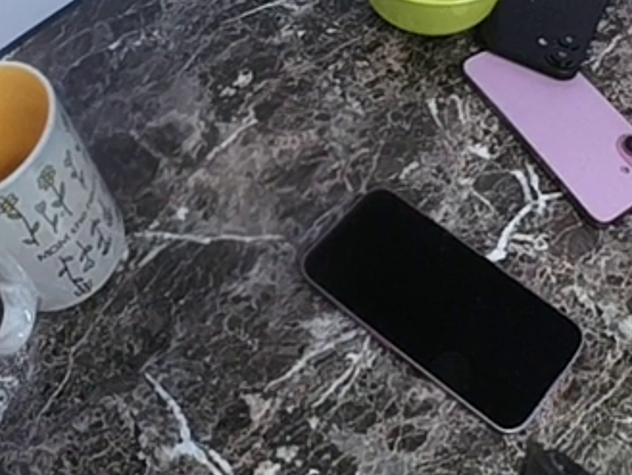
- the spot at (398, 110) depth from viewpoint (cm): 41.2
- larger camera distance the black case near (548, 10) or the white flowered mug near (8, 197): black case
